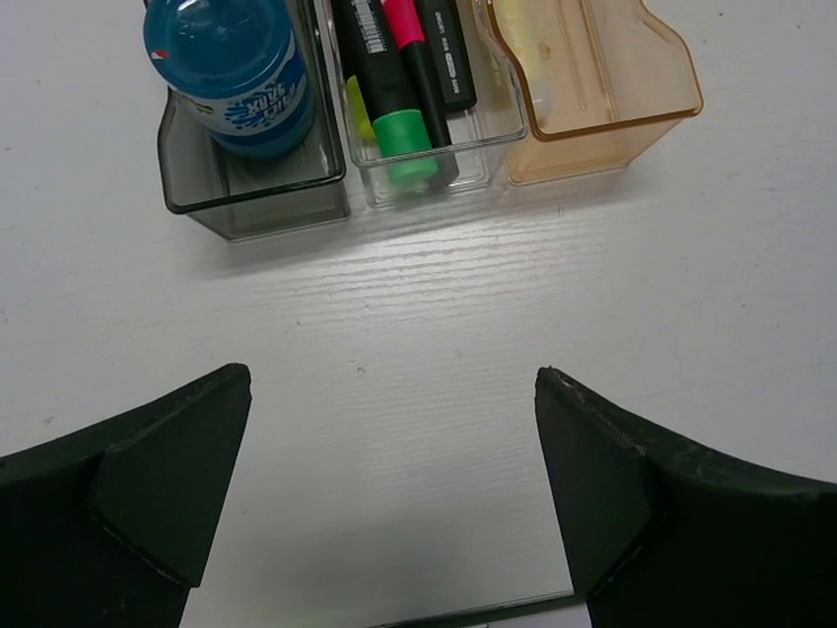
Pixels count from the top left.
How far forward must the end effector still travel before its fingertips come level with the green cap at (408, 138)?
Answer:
0.153 m
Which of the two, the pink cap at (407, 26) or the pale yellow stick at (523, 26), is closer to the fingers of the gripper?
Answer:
the pink cap
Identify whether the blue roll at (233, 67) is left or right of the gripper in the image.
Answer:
left
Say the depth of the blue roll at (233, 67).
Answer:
0.221 m
